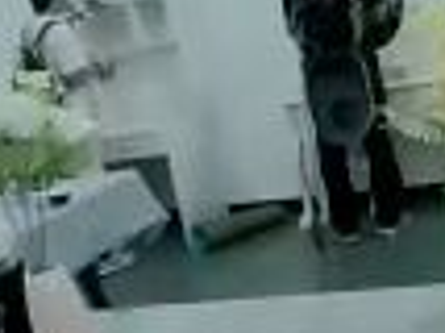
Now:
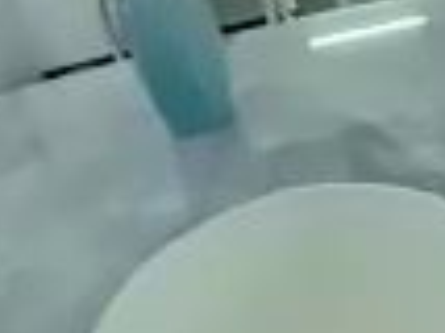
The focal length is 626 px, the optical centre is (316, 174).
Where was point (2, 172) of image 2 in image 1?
out of view
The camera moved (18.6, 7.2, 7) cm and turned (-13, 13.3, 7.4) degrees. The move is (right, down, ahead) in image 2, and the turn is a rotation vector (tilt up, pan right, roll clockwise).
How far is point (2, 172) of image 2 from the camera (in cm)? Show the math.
In image 1: out of view, so can't triangulate
Depth by eye: about 41.7 cm
